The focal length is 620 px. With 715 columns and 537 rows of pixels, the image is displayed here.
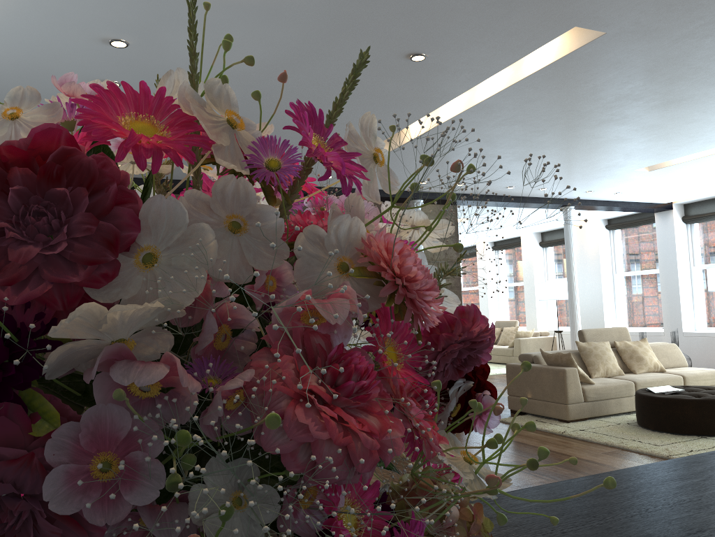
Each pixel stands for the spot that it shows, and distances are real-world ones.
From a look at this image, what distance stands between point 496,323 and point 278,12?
40.0ft

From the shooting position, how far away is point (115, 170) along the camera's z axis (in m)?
0.34

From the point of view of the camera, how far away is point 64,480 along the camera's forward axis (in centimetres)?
28

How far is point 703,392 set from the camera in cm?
601

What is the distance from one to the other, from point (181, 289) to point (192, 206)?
7 cm

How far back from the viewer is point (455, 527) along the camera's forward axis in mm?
451

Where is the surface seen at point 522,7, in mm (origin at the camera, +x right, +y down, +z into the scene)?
(961, -1518, 3604)

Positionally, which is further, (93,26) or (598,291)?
(598,291)

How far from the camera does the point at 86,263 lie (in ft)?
1.02

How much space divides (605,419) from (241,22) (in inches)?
213

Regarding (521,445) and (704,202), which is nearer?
(521,445)

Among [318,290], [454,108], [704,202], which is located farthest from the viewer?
[704,202]

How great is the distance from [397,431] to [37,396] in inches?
7.0

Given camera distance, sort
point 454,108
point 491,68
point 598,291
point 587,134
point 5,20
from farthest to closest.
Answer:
point 598,291 > point 587,134 > point 454,108 > point 491,68 > point 5,20

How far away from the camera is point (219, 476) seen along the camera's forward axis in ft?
1.05

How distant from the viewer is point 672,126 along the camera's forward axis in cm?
621

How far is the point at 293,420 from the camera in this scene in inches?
11.7

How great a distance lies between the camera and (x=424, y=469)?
0.50 metres

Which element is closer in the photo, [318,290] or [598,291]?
[318,290]

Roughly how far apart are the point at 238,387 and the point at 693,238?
12611mm

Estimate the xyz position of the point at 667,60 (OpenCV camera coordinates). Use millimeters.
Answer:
(2255, -1509, 4499)

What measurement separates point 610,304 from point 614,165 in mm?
5727

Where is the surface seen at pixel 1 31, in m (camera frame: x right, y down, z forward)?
(-2.09, -1.38, 3.62)
